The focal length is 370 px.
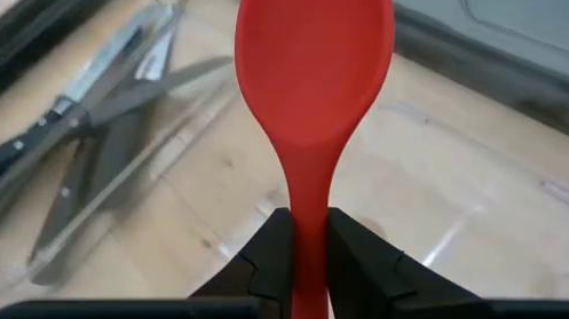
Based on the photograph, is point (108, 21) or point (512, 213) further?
point (108, 21)

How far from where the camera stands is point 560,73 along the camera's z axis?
178 mm

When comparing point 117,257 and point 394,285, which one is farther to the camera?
point 117,257

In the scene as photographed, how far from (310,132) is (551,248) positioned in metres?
0.141

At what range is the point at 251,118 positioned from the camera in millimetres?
238

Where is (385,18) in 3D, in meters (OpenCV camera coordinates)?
(0.025, -0.035, 0.092)

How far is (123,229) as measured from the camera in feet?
0.736

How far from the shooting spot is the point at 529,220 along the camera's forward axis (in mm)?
174

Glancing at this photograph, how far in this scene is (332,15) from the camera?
0.310 feet

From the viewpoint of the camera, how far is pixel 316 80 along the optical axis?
3.73 inches

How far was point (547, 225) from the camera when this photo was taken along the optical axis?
171 millimetres

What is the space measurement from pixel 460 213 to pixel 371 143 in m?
0.058

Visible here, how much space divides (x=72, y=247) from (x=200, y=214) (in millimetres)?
88

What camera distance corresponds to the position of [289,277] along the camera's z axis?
0.068m

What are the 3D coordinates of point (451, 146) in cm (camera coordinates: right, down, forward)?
(8.8, -0.7, 19.8)

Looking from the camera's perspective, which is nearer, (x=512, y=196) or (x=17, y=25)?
(x=512, y=196)

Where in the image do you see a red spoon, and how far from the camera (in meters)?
(314,32), 0.095 meters

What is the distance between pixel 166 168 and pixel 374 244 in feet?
0.605
